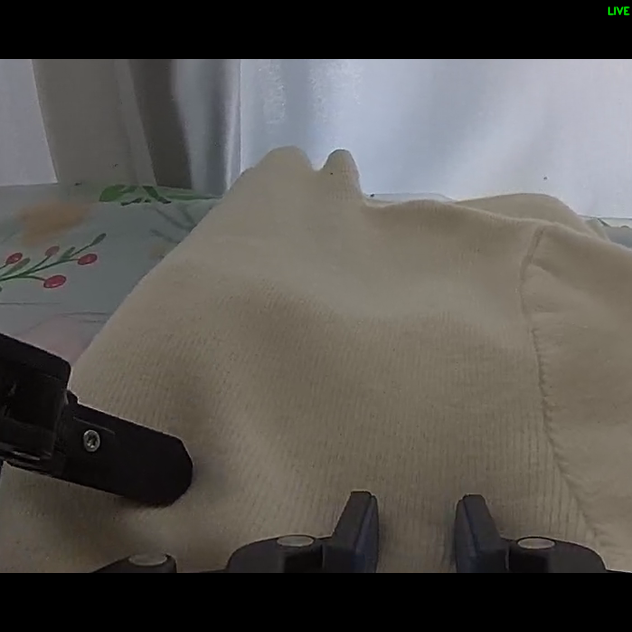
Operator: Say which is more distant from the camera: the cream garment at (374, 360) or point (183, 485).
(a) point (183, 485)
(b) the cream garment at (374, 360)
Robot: b
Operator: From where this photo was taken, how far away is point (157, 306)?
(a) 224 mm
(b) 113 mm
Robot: a
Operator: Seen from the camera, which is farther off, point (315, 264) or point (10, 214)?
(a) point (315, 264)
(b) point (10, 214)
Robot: b
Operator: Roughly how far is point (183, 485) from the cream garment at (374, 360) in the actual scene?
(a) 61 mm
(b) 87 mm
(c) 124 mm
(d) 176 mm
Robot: a
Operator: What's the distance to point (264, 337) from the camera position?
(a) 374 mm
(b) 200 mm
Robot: b
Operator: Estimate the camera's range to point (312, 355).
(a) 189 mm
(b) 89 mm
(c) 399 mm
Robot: a
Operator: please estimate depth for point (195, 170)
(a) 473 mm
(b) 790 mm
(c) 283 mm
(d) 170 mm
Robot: a
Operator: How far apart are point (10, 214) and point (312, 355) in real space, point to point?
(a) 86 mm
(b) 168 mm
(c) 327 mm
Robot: c
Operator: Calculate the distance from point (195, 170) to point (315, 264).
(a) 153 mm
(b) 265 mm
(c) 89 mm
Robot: b
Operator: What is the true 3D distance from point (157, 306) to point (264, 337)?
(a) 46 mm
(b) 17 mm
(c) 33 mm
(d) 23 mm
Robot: a
